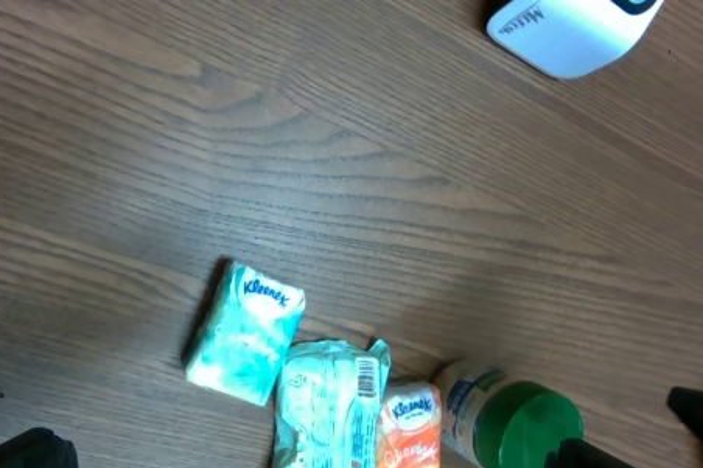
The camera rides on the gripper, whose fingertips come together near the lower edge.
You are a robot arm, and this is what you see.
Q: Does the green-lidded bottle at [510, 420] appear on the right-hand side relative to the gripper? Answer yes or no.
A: yes
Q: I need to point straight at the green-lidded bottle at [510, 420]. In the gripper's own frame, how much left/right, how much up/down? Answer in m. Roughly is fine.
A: 0.12 meters right, 0.14 meters down.
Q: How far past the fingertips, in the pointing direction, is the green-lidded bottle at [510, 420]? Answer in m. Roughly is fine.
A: 0.16 meters forward.
